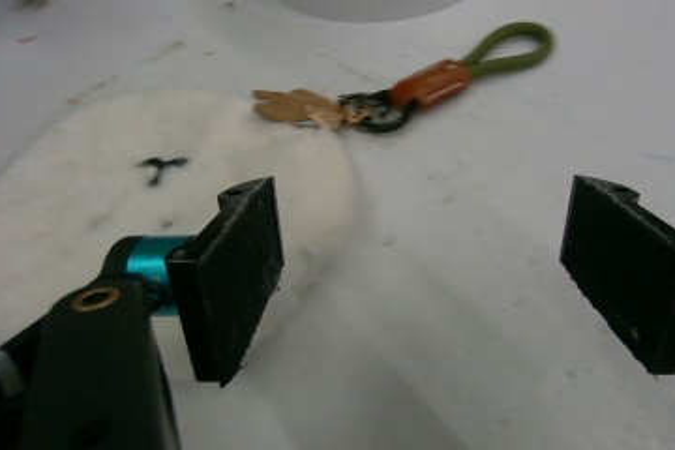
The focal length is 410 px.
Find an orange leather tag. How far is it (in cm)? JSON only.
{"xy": [435, 83], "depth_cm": 20.0}
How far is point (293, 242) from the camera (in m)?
0.167
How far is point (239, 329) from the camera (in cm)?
8.4
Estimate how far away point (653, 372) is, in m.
0.079
